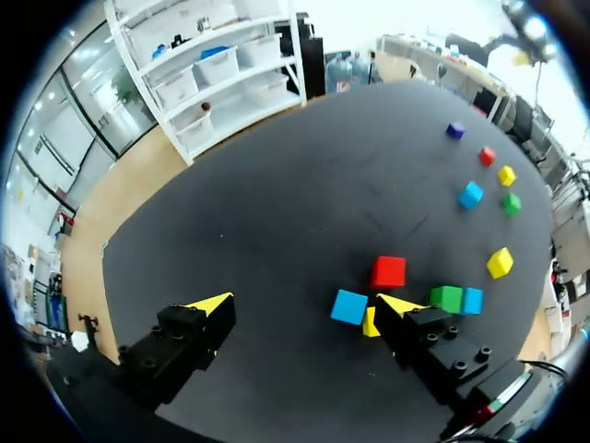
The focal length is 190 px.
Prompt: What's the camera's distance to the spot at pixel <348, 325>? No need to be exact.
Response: 188 mm

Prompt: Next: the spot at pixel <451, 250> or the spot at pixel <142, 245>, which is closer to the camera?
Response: the spot at pixel <451, 250>

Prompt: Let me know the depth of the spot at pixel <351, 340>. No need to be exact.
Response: 180 mm

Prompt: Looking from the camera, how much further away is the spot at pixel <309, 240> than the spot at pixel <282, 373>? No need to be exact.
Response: 70 mm

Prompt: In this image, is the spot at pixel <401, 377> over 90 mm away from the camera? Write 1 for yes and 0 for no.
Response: 1

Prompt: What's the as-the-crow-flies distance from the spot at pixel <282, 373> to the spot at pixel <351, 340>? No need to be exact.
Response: 85 mm

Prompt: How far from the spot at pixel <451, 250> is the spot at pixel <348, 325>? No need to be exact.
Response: 173 mm

